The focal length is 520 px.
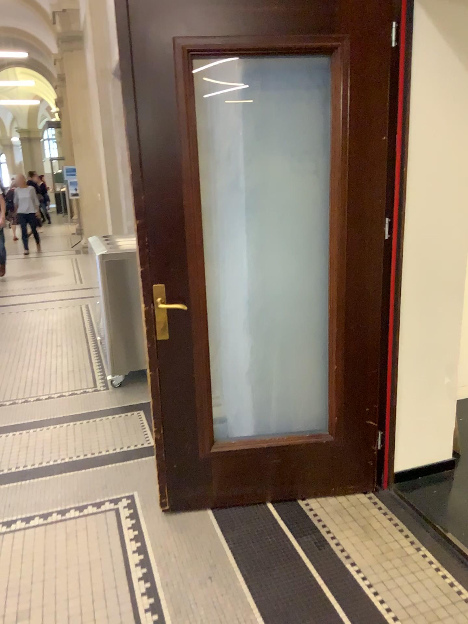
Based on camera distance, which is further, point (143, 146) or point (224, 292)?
point (224, 292)

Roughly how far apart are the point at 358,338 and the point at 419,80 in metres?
1.09

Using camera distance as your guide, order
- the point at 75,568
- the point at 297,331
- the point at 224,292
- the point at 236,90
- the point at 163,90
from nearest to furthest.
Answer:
the point at 163,90 → the point at 75,568 → the point at 236,90 → the point at 297,331 → the point at 224,292

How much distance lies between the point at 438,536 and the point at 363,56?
1961mm

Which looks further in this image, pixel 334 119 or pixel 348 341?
pixel 348 341

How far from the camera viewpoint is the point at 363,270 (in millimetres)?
2221

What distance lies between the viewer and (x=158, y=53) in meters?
1.91

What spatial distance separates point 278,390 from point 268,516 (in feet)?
1.91

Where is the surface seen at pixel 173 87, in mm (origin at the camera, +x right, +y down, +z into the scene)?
(-231, -830, 1935)

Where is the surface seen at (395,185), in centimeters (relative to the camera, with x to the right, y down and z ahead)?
(67, -52, 216)

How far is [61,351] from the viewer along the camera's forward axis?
4699 mm

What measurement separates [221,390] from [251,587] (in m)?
1.06

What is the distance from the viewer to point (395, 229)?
2213 mm

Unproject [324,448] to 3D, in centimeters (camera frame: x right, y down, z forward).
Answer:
(41, 64, 240)

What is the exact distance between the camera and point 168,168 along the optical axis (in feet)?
6.61

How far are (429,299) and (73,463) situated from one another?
2.05m

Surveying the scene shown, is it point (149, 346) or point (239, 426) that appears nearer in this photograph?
point (149, 346)

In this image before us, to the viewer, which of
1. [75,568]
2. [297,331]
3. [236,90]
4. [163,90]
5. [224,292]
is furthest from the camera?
[224,292]

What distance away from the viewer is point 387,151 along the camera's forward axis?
211 cm

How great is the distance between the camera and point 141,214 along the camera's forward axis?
2047 millimetres

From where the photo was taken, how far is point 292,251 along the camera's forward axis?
2387 millimetres

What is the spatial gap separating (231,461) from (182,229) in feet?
3.49

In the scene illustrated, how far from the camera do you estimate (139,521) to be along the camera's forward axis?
2346 millimetres
